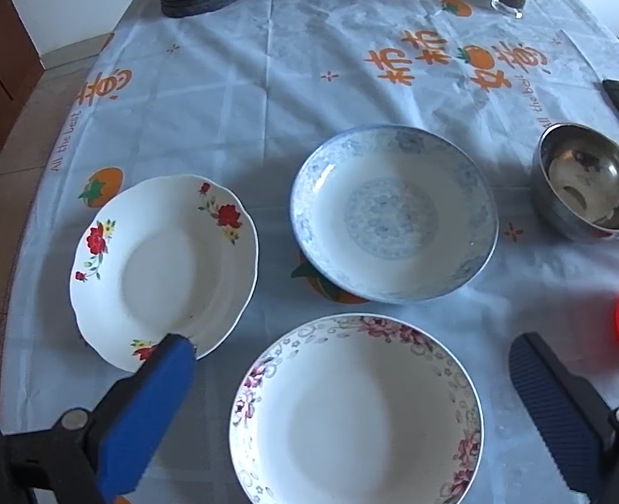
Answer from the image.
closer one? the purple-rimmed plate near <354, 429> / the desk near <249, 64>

The purple-rimmed plate.

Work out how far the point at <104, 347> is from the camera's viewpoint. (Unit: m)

0.269 metres.

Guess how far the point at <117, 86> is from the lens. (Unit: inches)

17.6 inches.

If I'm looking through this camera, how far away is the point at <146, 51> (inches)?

18.8 inches.

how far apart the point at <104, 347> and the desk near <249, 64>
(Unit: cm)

36.7 centimetres.

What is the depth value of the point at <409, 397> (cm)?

26.1 centimetres.

